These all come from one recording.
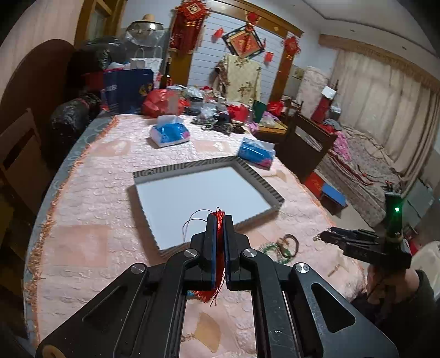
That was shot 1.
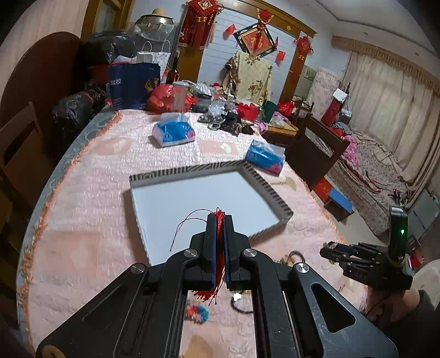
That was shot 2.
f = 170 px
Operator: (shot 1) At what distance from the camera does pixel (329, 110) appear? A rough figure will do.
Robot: 9 ft
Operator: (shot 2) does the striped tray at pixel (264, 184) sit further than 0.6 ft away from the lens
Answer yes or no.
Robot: yes
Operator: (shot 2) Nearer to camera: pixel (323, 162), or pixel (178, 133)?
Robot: pixel (178, 133)
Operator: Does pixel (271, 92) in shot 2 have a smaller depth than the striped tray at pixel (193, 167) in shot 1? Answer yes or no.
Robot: no
